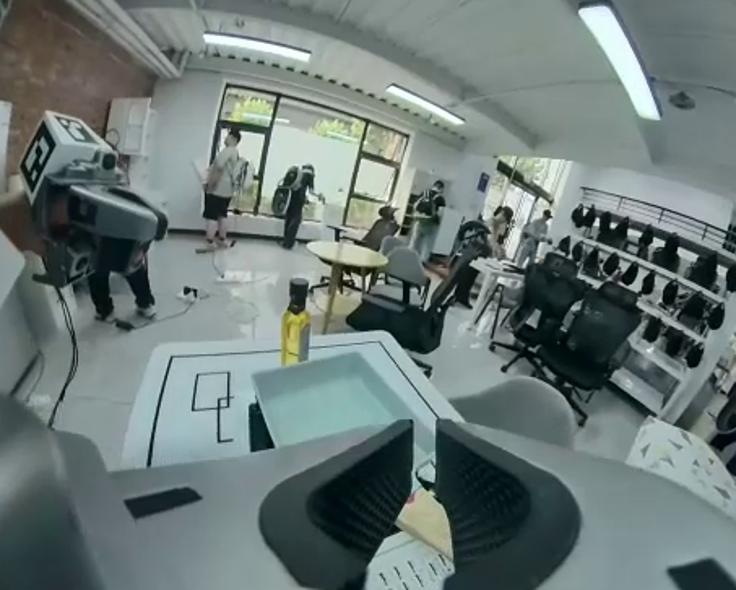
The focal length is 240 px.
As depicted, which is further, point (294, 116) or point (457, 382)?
point (294, 116)

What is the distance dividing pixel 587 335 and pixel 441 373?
1.30m

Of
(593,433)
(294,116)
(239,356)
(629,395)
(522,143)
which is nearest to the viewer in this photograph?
(239,356)

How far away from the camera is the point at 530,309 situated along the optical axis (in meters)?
1.79

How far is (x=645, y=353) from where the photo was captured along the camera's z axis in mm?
1422

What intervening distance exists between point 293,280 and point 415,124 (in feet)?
16.22

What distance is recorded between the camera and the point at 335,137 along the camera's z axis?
4.18m

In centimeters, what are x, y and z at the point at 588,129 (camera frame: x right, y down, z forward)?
(259.6, -214.0, 193.3)

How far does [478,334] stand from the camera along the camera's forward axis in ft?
8.47

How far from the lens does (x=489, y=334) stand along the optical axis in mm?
2616

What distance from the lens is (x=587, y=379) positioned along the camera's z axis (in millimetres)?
1251

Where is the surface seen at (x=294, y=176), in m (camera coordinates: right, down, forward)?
(-1.215, -1.876, 3.784)

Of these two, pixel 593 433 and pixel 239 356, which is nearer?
pixel 239 356

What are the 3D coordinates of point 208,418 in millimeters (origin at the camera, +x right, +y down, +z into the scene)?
(-284, 207, 380)

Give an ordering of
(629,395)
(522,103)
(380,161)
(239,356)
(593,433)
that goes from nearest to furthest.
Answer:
(239,356)
(593,433)
(629,395)
(522,103)
(380,161)

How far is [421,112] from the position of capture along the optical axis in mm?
3842

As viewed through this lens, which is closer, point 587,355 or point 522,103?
point 587,355

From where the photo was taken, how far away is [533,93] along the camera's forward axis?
1.90 meters

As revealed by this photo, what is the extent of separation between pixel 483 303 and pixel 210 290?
2925mm

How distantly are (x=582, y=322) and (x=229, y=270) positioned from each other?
12.382 ft

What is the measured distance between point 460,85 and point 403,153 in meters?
2.28

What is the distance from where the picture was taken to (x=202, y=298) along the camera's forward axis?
86.92 inches

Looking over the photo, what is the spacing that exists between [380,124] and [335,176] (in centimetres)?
133.7
